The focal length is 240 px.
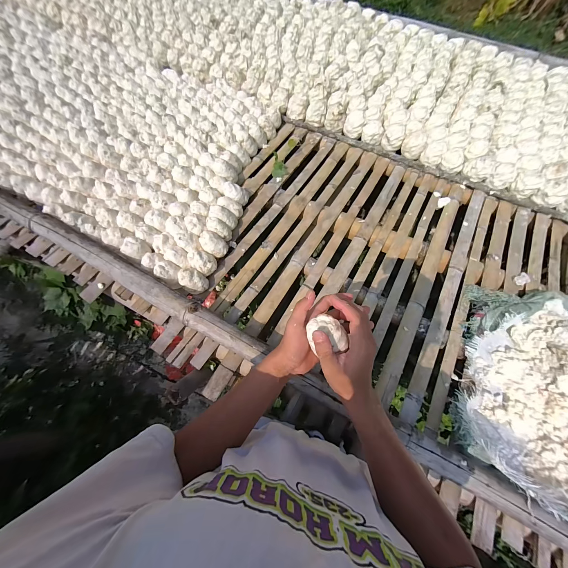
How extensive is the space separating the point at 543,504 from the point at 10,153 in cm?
166.7

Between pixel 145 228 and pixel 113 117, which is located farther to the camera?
pixel 113 117

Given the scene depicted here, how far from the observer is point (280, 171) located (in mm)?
935

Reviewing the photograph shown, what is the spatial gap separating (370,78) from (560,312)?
1.142 metres

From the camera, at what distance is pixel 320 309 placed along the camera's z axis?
41.1cm

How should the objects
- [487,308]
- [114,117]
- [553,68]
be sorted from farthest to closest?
[553,68] > [114,117] > [487,308]

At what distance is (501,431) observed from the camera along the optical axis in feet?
1.846

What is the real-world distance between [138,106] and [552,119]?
171.6 centimetres

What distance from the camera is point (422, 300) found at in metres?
0.727

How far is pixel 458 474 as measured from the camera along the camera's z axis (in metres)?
0.472

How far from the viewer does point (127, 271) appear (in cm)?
62.2

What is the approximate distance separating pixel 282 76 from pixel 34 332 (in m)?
1.832

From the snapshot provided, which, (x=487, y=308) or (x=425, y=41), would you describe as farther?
(x=425, y=41)

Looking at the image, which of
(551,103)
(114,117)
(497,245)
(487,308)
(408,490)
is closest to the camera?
(408,490)

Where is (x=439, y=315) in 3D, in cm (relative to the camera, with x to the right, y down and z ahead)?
(44.7, 9.1, 70.1)

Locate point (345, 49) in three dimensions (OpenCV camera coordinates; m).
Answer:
(0.301, -1.138, 1.188)

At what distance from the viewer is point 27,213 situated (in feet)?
2.220

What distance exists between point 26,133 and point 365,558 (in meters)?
1.399

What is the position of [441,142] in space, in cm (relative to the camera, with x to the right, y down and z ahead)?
(60.2, -54.1, 93.8)

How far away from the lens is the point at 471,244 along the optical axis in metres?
0.834

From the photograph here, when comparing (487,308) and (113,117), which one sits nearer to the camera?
(487,308)

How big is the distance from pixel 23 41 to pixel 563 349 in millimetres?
2309

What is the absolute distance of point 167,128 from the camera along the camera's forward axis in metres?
0.919
